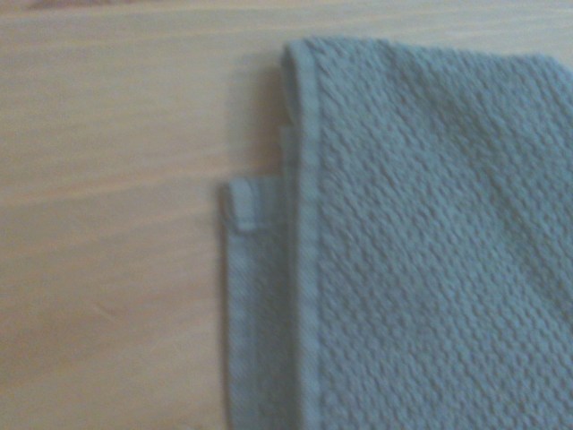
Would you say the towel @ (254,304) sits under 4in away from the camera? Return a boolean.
False
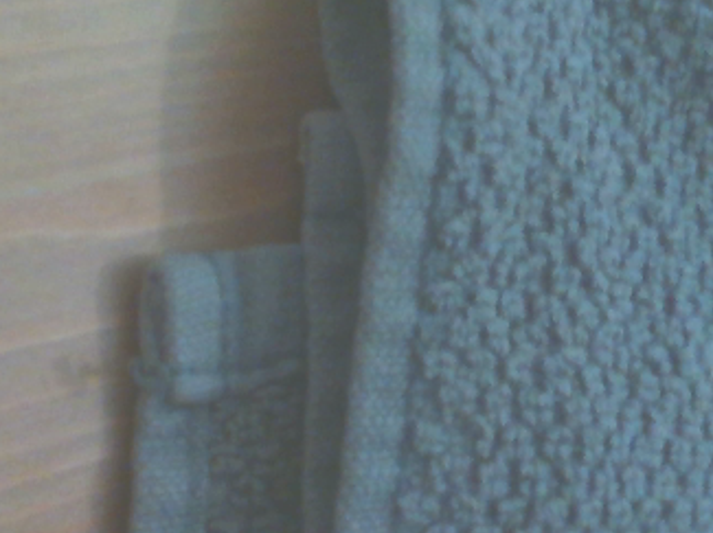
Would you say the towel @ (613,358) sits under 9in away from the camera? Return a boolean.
True
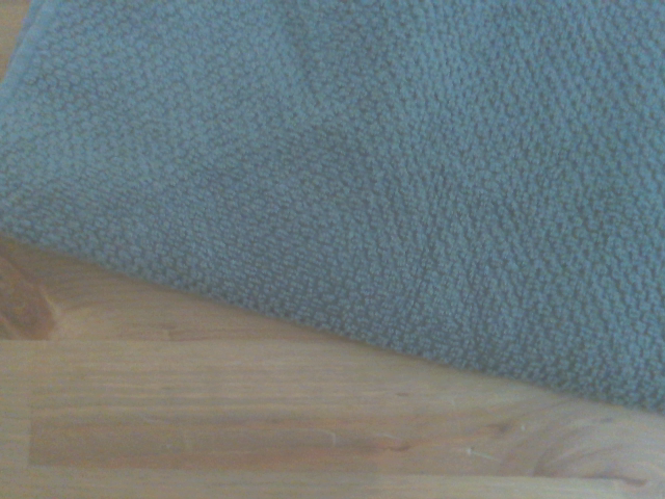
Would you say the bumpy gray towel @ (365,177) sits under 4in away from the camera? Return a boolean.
False
